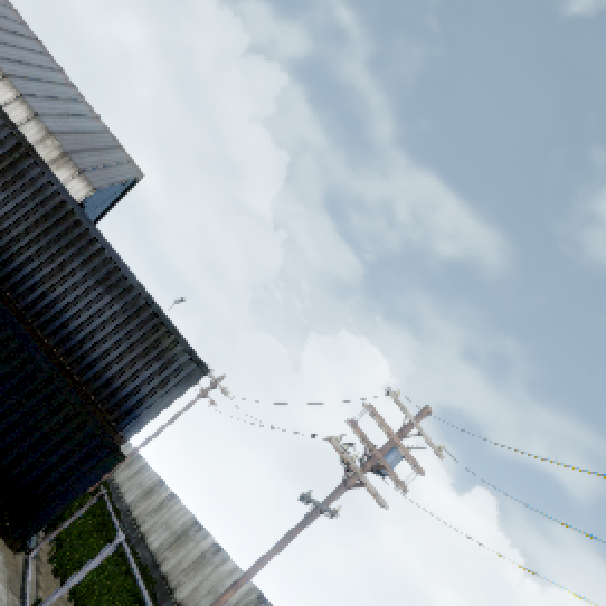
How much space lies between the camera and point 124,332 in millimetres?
17358

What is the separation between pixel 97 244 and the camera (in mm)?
17228

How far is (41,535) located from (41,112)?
30242 millimetres

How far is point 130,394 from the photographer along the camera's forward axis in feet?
57.0

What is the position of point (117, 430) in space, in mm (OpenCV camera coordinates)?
(-4699, 3161, 17171)

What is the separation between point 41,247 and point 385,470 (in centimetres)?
1043

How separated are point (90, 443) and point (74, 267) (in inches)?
187

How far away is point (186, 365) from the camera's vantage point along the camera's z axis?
17920 millimetres

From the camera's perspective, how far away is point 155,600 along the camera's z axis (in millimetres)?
30369

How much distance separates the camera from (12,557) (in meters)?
13.5

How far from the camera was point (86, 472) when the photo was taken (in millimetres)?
14455

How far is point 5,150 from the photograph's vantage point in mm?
16548

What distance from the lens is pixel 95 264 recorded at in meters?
17.2

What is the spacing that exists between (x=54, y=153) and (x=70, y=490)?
31.3 m

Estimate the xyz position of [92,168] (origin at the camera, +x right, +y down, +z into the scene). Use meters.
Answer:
(-13.49, -8.49, 43.49)

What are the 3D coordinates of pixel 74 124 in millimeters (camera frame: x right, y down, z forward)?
(-15647, -12135, 46398)
